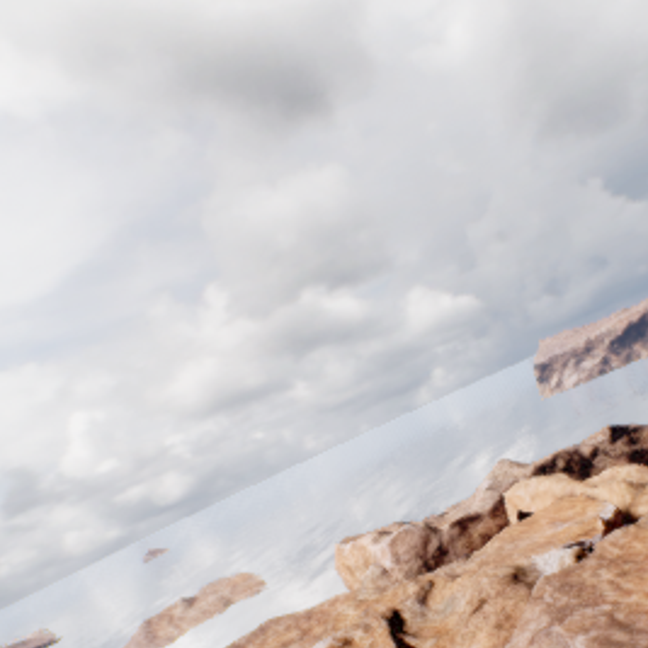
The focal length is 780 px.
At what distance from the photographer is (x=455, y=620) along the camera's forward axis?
4970cm

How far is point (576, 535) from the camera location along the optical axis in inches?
2220

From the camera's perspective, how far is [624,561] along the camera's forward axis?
135 feet

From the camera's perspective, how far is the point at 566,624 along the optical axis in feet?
113

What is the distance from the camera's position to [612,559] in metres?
42.2

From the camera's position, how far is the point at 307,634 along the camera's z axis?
7328cm

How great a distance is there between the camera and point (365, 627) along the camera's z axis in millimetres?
52602

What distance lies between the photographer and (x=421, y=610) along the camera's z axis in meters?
53.9
